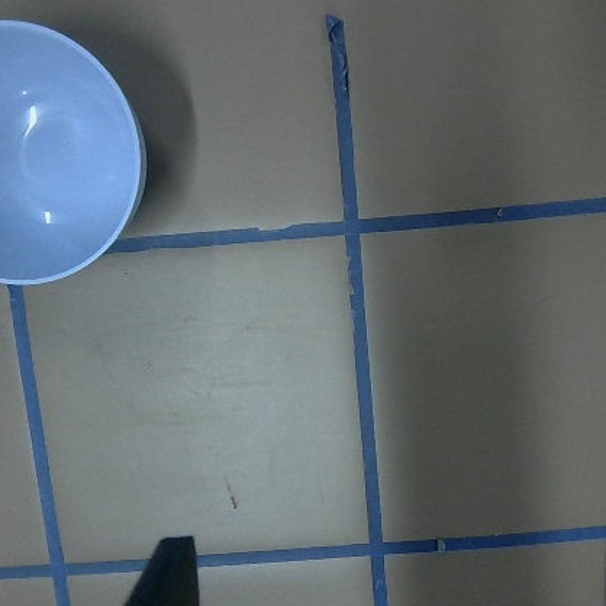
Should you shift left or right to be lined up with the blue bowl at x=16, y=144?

Confirmed: left.

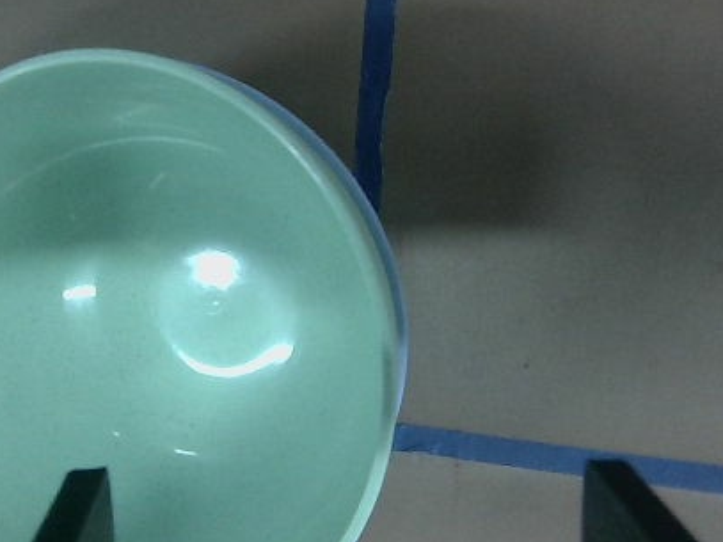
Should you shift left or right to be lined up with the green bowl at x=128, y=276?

Confirmed: left.

